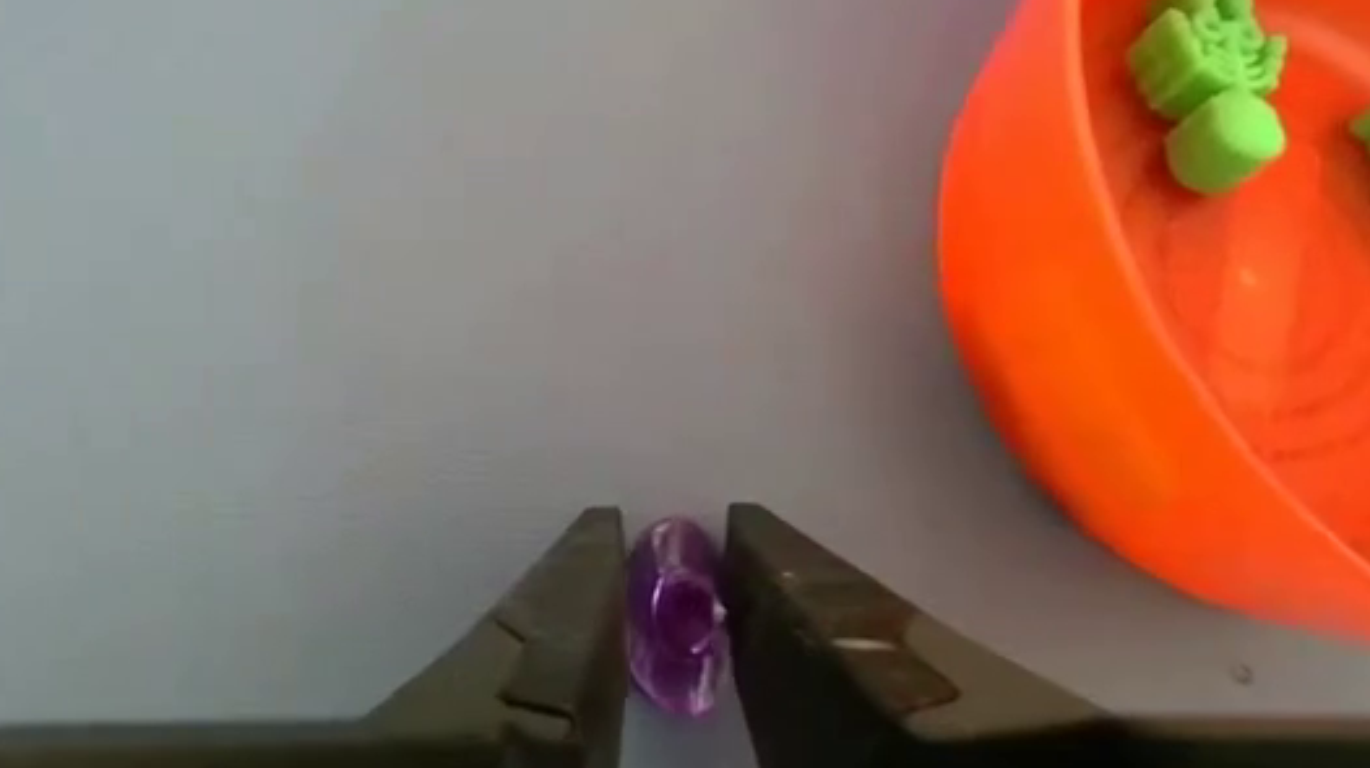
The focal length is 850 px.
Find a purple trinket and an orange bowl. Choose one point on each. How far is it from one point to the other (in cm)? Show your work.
Purple trinket: pixel (678, 633), depth: about 9.9 cm
Orange bowl: pixel (1084, 251), depth: about 8.0 cm
Difference in the image plane: about 5.5 cm
Depth difference = 9.9 - 8.0 = 1.9 cm
Total distance = sqrt(difference in the image plane^2 + depth difference^2) = sqrt(5.5^2 + 1.9^2) = 5.8 cm
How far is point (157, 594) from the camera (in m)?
0.100
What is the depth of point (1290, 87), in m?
0.130
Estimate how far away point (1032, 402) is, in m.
0.099
